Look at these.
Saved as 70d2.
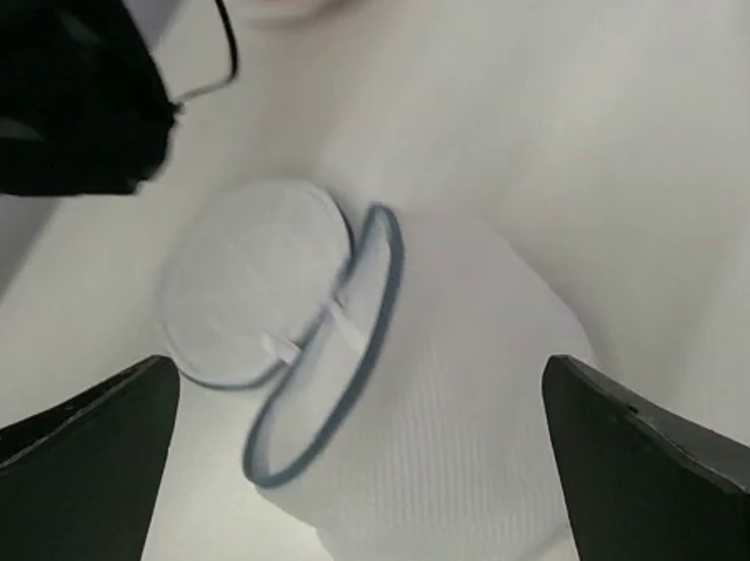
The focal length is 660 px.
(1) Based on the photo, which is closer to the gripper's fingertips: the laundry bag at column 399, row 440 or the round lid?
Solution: laundry bag
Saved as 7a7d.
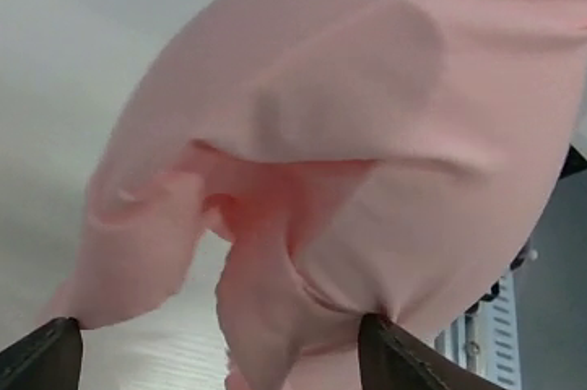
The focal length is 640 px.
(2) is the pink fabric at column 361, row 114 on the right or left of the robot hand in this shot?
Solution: right
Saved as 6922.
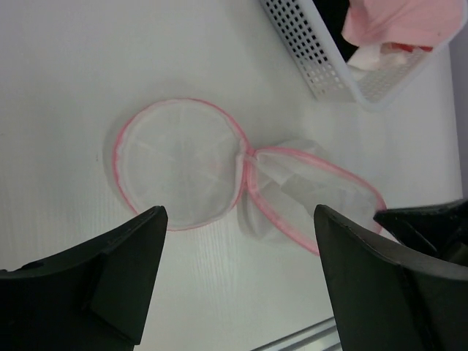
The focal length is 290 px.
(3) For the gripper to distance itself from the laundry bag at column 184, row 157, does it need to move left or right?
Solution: right
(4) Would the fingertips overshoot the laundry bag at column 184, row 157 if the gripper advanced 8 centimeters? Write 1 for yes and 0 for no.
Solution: 0
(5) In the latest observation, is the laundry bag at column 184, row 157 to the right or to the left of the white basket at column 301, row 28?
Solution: left
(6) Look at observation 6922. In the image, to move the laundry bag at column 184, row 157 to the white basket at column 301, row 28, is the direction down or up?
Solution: up
